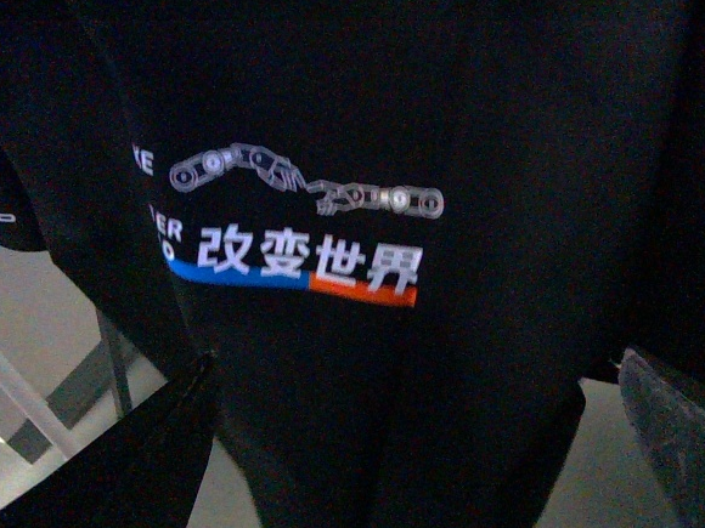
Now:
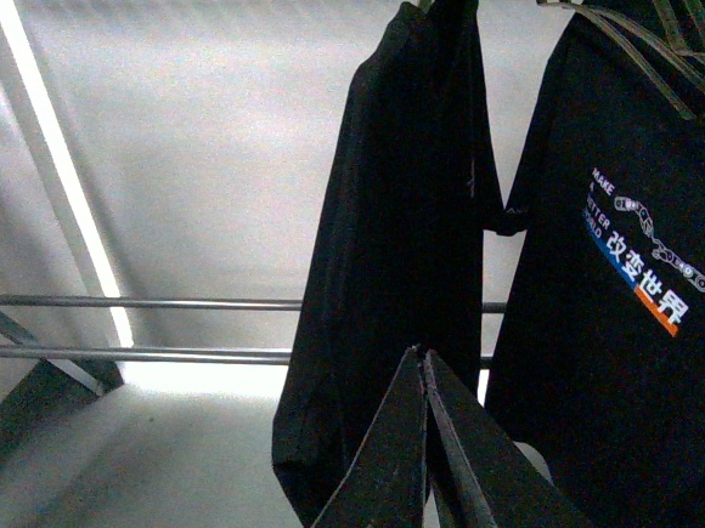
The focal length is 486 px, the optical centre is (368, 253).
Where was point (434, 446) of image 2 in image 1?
on the gripper
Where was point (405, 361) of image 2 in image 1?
on the gripper
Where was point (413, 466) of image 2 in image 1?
on the gripper
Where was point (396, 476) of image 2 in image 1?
on the gripper
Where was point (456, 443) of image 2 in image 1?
on the gripper
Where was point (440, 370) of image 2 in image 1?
on the gripper
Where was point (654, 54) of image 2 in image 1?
out of view
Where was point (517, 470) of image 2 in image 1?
on the gripper
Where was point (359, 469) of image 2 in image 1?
on the gripper
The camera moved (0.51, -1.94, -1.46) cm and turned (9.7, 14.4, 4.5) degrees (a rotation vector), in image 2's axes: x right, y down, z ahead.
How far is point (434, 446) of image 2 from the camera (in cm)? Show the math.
In image 1: it moves with the camera, so can't triangulate
Estimated depth ≈ 7.9 cm
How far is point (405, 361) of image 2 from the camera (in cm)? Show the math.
In image 1: it moves with the camera, so can't triangulate
Estimated depth ≈ 9.6 cm
